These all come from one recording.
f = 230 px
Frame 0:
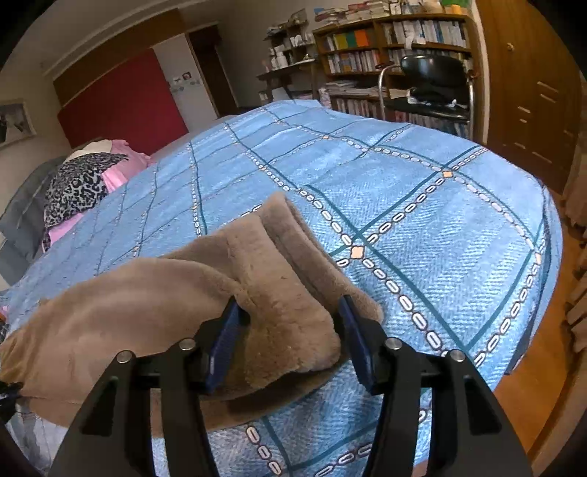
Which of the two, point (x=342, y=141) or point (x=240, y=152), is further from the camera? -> Point (x=240, y=152).
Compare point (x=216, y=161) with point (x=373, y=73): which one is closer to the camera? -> Point (x=216, y=161).
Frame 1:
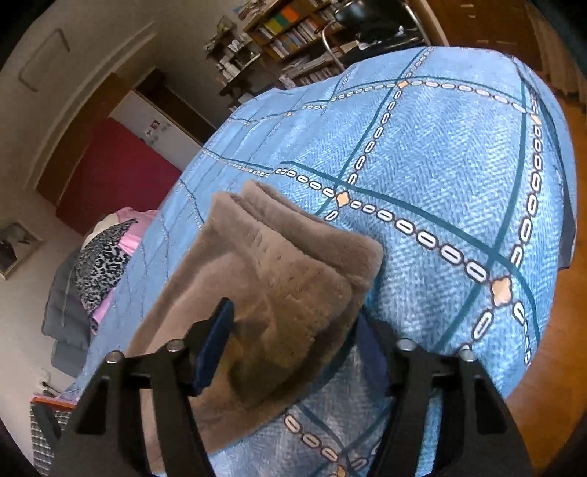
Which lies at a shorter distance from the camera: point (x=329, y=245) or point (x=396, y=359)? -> Point (x=396, y=359).
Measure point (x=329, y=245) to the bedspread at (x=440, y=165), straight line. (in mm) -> About 81 mm.
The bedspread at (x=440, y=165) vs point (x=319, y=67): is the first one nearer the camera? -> Yes.
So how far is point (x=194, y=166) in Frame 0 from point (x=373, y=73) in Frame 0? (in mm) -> About 1981 mm.
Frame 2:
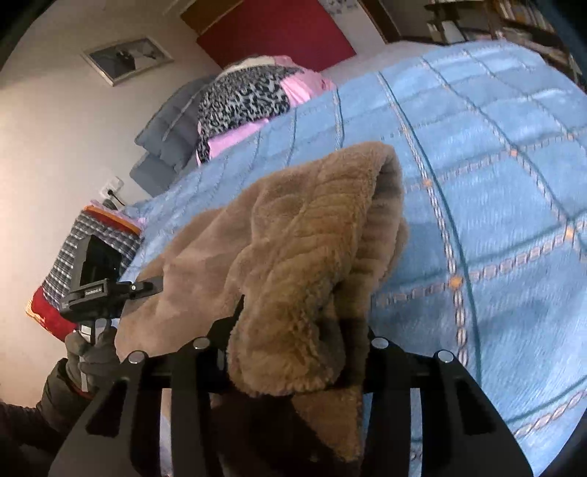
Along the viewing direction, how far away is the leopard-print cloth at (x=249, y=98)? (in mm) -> About 887 mm.
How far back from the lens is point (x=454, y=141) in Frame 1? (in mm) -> About 99 mm.
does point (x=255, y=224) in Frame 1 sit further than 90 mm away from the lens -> Yes.
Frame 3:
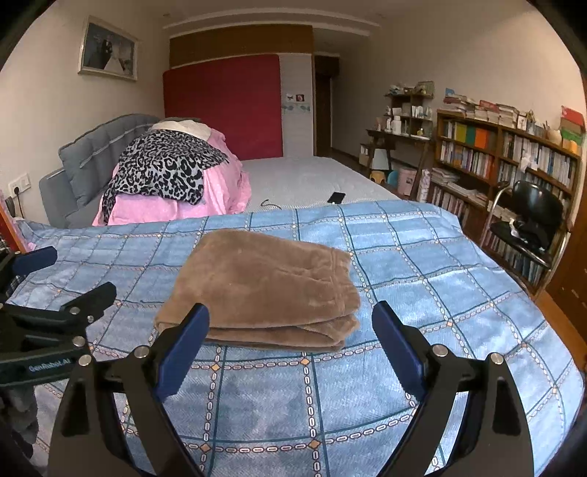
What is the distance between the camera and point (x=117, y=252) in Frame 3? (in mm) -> About 515 mm.
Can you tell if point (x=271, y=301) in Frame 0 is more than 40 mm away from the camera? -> Yes.
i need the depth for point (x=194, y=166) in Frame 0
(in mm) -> About 521 mm.
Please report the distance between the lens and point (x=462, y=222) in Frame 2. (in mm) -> About 160 mm.
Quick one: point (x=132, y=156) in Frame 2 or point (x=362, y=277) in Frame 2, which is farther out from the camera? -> Point (x=132, y=156) in Frame 2.
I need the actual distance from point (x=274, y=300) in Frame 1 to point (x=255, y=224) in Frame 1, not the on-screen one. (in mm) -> About 51 mm.
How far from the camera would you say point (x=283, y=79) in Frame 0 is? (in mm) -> About 2914 mm.
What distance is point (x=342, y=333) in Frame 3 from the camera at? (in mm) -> About 285 mm.
